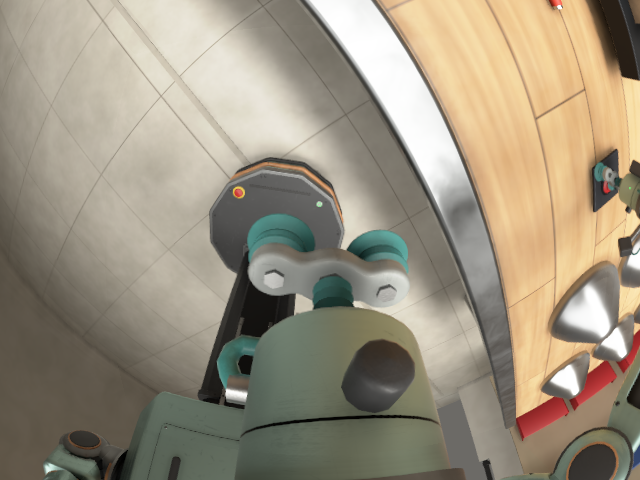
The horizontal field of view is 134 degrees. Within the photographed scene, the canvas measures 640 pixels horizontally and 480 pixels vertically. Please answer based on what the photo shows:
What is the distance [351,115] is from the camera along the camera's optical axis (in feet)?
3.528

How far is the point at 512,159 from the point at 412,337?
14.11 inches

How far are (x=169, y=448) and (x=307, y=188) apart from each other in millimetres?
880

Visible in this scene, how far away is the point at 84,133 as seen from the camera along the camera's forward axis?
40.33 inches

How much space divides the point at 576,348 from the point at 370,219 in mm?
1100

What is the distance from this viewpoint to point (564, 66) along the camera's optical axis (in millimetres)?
218

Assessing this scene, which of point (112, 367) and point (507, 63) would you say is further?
point (112, 367)

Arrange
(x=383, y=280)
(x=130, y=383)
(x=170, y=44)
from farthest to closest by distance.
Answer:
(x=130, y=383) → (x=170, y=44) → (x=383, y=280)

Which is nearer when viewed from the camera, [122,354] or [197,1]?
[197,1]

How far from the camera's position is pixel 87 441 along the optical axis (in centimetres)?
24.9

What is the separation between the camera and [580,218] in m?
0.346

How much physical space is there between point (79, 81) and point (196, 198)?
98.3cm

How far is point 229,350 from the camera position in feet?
0.241

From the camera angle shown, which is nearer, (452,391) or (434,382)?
(434,382)

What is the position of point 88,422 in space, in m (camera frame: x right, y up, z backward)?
(-2.262, -1.783, -1.560)

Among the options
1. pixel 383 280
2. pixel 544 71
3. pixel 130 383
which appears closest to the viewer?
pixel 383 280

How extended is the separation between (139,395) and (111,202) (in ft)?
7.750

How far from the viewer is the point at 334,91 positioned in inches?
40.16

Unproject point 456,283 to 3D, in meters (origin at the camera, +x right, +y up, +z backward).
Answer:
(0.870, -0.277, -1.587)

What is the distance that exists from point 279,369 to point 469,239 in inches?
13.44

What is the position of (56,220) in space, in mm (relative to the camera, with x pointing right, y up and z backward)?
(-1856, 137, -1294)

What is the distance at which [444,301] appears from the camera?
1.670m

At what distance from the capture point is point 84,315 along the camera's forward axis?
181.3 cm
